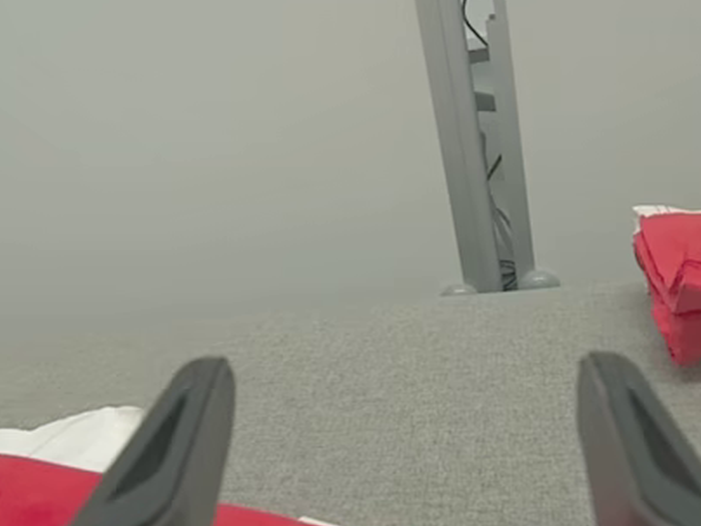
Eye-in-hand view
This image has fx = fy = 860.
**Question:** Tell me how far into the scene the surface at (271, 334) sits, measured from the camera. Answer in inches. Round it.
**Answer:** About 19 inches from the camera.

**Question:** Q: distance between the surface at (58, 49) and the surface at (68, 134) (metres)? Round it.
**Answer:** 0.08 metres

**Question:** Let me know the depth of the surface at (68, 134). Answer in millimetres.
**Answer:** 802 millimetres.

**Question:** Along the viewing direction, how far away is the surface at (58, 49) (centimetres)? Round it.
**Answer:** Roughly 77 centimetres.

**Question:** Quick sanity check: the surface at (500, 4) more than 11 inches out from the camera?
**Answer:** Yes

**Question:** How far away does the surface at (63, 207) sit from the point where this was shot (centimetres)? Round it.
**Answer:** Approximately 83 centimetres.

